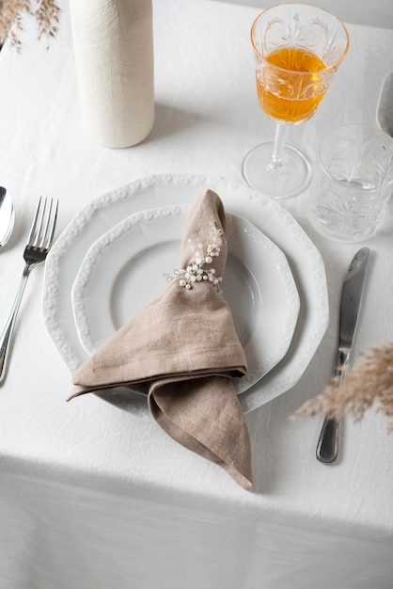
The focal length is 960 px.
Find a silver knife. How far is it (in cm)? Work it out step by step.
Pixel: (343, 347)
Edge pixels: (326, 462), (362, 247)
Size in pixels = √((362 - 326)² + (462 - 247)²) = 218 px
Real size ≈ 20.3 cm
Distance = focal length · real size / size in pixels = 960 · 20.3 / 218 = 89.4 cm
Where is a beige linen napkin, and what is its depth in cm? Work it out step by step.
Pixel: (185, 351)
Edge pixels: (191, 450), (194, 204)
Size in pixels = √((194 - 191)² + (450 - 204)²) = 246 px
Real size ≈ 20.7 cm
Distance = focal length · real size / size in pixels = 960 · 20.7 / 246 = 80.8 cm
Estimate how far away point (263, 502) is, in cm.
80.7
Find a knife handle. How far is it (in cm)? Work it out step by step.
Pixel: (331, 421)
Edge pixels: (325, 463), (344, 350)
Size in pixels = √((344 - 325)² + (463 - 350)²) = 115 px
Real size ≈ 9.9 cm
Distance = focal length · real size / size in pixels = 960 · 9.9 / 115 = 82.6 cm
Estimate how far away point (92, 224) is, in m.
0.924
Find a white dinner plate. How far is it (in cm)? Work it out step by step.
Pixel: (183, 194)
Edge pixels: (54, 245), (324, 293)
Size in pixels = √((324 - 54)² + (293 - 245)²) = 274 px
Real size ≈ 26.1 cm
Distance = focal length · real size / size in pixels = 960 · 26.1 / 274 = 91.4 cm
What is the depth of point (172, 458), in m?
0.824
